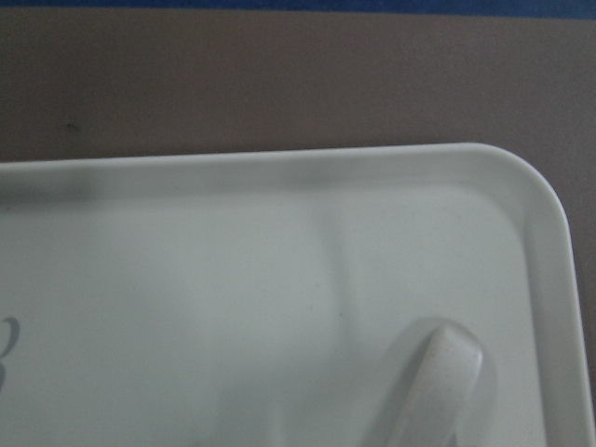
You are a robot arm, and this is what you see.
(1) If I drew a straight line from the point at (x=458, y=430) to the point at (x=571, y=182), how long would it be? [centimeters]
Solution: 10.1 centimeters
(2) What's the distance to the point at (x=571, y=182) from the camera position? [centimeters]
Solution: 16.4 centimeters
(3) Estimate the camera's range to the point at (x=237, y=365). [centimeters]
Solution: 14.5 centimeters
